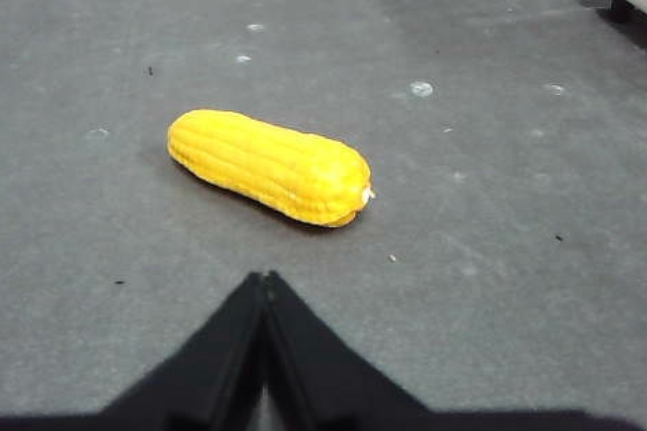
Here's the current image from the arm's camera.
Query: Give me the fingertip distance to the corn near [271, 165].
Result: The corn near [271, 165] lies roughly 7.8 in from the fingertips.
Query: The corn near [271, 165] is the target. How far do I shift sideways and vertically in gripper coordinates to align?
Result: To center the corn near [271, 165] on the tool axis, the gripper moves 0.2 in to the right and 1.6 in down.
